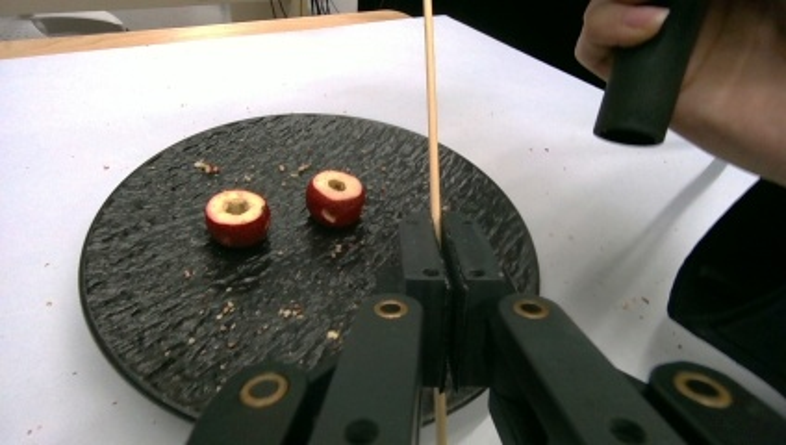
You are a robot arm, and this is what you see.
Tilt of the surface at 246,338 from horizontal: 12 deg
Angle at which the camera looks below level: 42 deg
